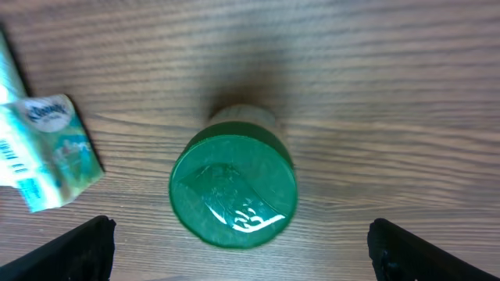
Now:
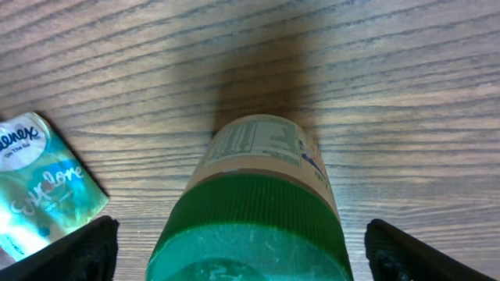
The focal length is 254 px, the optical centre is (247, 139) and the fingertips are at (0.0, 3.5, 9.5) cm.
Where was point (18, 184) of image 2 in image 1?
[48, 143]
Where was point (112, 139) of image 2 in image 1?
[121, 124]
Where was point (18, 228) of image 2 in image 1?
[41, 175]
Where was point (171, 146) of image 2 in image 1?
[166, 136]
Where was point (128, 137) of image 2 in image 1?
[134, 125]
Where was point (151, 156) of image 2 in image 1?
[149, 142]
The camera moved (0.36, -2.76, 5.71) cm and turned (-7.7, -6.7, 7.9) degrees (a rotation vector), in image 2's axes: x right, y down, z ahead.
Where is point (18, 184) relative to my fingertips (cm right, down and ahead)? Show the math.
Same point in image 1: (48, 143)
Lens distortion: small
Corrected for the turn = (48, 143) rotated by (7.7, 6.7, -7.9) degrees = (92, 133)
Disparity in x = 92 - 18 = 74 px
Pixels from centre = 92 - 247 = -155 px
Depth = (focal length * move right - pixels from centre * move ahead) / disparity = (254 * 0.36 - (-155) * 5.71) / 74 = (91.44 - (-885.05)) / 74 = 976.49 / 74 = 13.2 cm
Right of the camera ~ -12.1 cm
Down from the camera ~ 2.4 cm
From the fingertips = (right, down, depth) - fingertips = (-12.1, 2.4, 13.2) - (0.0, 3.5, 9.5) = (-12.1, -1.1, 3.7) cm
Between the fingers? no
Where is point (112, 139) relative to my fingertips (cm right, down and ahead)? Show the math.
Same point in image 1: (121, 124)
Lens distortion: small
Corrected for the turn = (121, 124) rotated by (7.7, 6.7, -7.9) degrees = (152, 106)
Disparity in x = 152 - 112 = 40 px
Pixels from centre = 152 - 247 = -95 px
Depth = (focal length * move right - pixels from centre * move ahead) / disparity = (254 * 0.36 - (-95) * 5.71) / 40 = (91.44 - (-542.45)) / 40 = 633.89 / 40 = 15.8 cm
Right of the camera = (x - centre x) * depth / focal length = (112 - 247) * 15.8 / 254 = -8.4 cm
Down from the camera = (y - centre y) * depth / focal length = (139 - 139) * 15.8 / 254 = 0.0 cm
From the fingertips = (right, down, depth) - fingertips = (-8.4, 0.0, 15.8) - (0.0, 3.5, 9.5) = (-8.4, -3.5, 6.3) cm
Between the fingers? no
